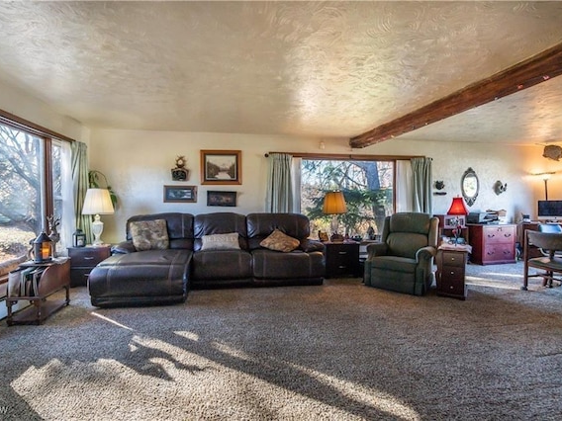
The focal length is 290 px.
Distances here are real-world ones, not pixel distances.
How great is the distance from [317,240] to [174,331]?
2.84 metres

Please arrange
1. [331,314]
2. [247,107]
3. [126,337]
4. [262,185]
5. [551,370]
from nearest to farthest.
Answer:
[551,370]
[126,337]
[331,314]
[247,107]
[262,185]

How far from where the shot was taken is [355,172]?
5764 mm

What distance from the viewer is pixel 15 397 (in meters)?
1.68

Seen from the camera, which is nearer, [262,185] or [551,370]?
[551,370]

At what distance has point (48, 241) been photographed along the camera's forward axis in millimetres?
3002

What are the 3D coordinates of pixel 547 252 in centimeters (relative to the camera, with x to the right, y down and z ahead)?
(385, 61, 437)

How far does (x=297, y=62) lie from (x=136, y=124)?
122 inches

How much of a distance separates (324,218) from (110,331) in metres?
3.98

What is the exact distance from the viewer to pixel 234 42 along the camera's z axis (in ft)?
7.06

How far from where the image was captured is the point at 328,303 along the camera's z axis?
336 cm

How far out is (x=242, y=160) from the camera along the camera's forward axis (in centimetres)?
520

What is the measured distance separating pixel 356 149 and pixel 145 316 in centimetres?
452

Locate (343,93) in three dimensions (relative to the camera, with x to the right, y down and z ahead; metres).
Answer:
(0.69, -1.29, 3.23)

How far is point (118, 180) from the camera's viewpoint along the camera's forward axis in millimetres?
4849

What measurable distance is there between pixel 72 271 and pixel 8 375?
2.28 m

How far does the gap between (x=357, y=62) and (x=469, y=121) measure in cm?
287

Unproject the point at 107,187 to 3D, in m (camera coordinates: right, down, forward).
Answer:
(-2.94, -0.39, 4.81)

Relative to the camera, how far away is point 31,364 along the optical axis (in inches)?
79.9

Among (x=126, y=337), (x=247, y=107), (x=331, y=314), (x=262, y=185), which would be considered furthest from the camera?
(x=262, y=185)

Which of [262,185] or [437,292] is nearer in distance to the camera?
[437,292]

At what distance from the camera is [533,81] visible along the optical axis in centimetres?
261
